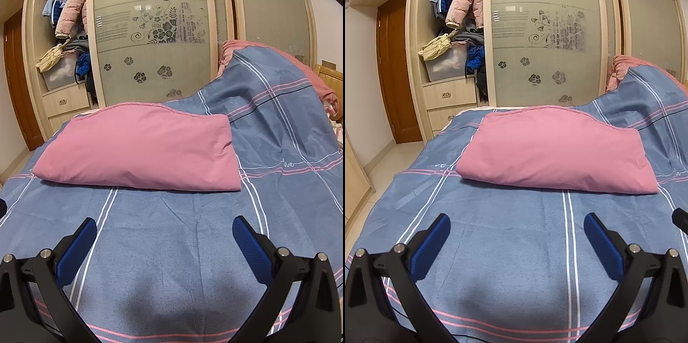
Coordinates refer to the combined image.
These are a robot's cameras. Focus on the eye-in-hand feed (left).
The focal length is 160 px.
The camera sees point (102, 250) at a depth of 0.24 meters.
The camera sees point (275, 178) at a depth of 0.36 meters.
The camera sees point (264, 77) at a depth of 0.47 meters.
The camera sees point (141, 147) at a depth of 0.35 meters.
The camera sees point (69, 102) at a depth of 0.99 meters.
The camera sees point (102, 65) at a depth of 0.82 meters.
